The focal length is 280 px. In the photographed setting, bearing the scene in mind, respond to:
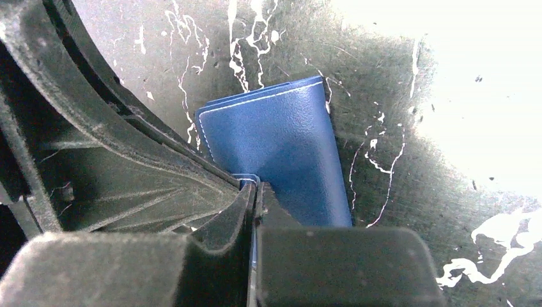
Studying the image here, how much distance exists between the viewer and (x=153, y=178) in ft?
0.38

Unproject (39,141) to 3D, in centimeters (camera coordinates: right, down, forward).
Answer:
(-6.7, -0.4, 7.9)

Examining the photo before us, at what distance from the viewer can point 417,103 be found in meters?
0.12

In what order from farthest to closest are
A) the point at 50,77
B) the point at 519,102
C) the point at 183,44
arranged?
the point at 183,44 → the point at 519,102 → the point at 50,77

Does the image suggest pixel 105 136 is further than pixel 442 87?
No

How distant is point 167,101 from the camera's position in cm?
18.2

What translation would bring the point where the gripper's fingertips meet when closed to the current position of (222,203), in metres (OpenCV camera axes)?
(-0.018, 0.007, -0.004)

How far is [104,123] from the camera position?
0.277 ft

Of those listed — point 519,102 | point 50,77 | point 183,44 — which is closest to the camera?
point 50,77

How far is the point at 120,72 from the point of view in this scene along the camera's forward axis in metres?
0.19

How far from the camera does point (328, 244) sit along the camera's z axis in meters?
0.03

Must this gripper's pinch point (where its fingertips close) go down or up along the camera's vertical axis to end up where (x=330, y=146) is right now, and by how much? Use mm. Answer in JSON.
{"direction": "up", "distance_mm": 23}

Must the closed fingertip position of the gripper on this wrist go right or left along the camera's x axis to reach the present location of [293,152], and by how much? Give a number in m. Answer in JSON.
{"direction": "right", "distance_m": 0.019}

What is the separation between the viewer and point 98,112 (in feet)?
0.27

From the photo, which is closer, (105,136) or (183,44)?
(105,136)

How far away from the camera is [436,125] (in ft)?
0.41

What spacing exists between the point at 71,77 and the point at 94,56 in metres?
0.03

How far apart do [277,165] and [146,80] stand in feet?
0.36

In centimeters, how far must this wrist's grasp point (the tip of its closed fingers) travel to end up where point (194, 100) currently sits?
7.0

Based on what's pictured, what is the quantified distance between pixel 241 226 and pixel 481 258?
0.418ft

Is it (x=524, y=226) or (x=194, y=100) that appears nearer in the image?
(x=524, y=226)

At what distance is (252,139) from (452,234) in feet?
0.37

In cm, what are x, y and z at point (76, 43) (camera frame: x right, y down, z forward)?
(-6.2, -3.6, 8.7)

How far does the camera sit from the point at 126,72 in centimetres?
18.8

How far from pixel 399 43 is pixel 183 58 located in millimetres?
118

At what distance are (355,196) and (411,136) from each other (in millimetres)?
43

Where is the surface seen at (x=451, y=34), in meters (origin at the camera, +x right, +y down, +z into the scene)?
(0.072, -0.049, 0.110)
